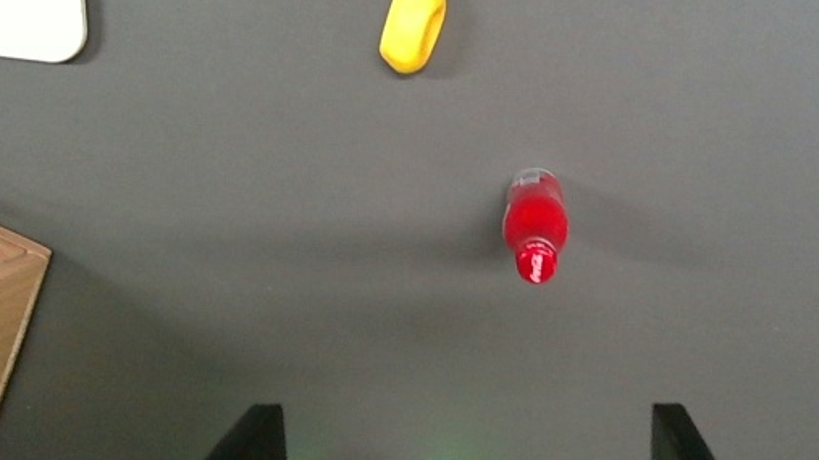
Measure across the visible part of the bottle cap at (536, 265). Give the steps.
Real span ≈ 2.8 cm
Endpoints: (536, 241), (536, 283)
Apparent span = 283 - 241 = 42 px
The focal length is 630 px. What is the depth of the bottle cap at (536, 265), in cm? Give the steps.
Depth = focal length · real span / apparent span = 630 · 2.8 / 42 = 42.0 cm
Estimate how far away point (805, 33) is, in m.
0.552
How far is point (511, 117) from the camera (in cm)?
57.7
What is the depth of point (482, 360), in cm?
64.7
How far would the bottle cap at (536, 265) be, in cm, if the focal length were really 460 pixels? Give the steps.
Depth = focal length · real span / apparent span = 460 · 2.8 / 42 = 30.7 cm
